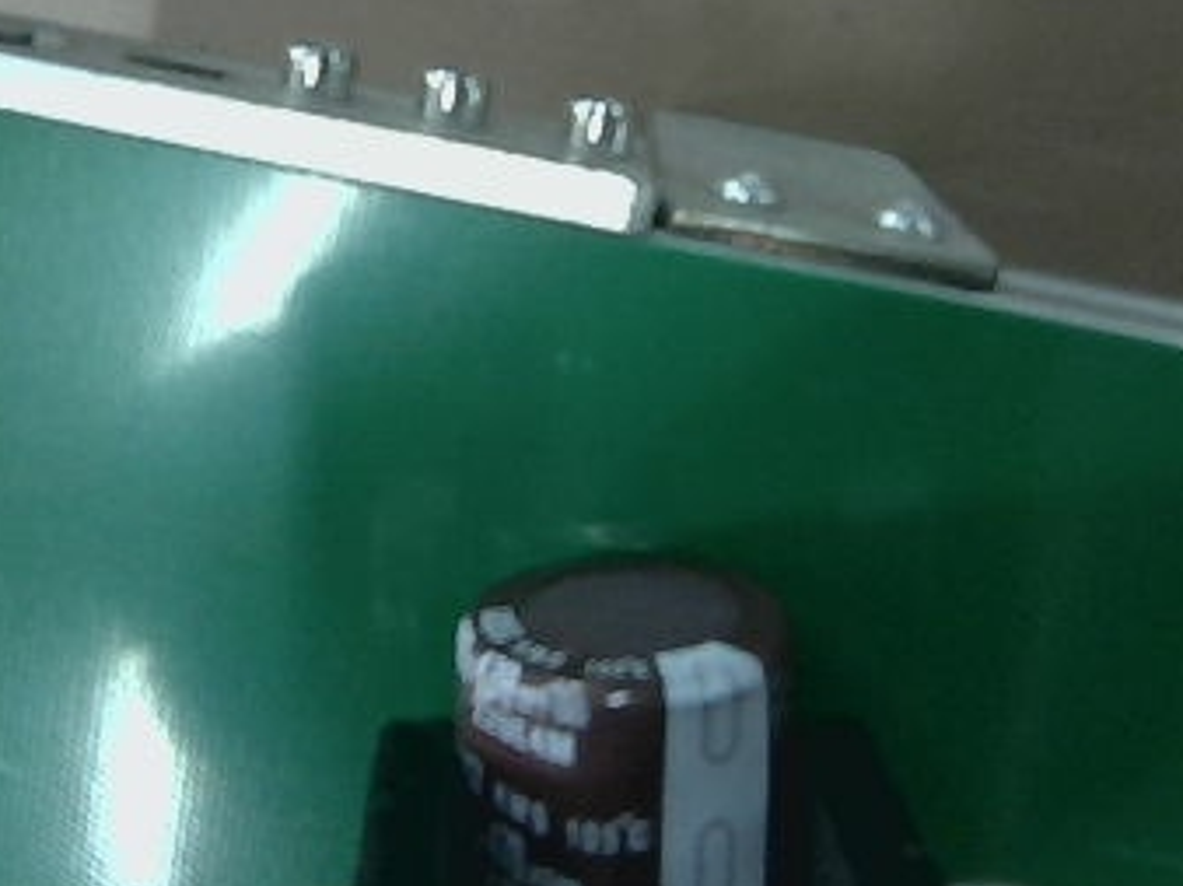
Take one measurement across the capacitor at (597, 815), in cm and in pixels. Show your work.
Actual span ≈ 2.6 cm
Edges: (474, 815), (768, 815)
Span in the image = 768 - 474 = 294 px
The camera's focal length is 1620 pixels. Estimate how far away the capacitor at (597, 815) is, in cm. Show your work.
Depth = focal length · actual span / span in the image = 1620 · 2.6 / 294 = 14.3 cm
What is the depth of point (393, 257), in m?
0.158
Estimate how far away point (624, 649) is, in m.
0.143
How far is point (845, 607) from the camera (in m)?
0.162
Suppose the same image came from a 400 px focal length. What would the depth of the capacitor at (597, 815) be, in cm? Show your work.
Depth = focal length · actual span / span in the image = 400 · 2.6 / 294 = 3.5 cm
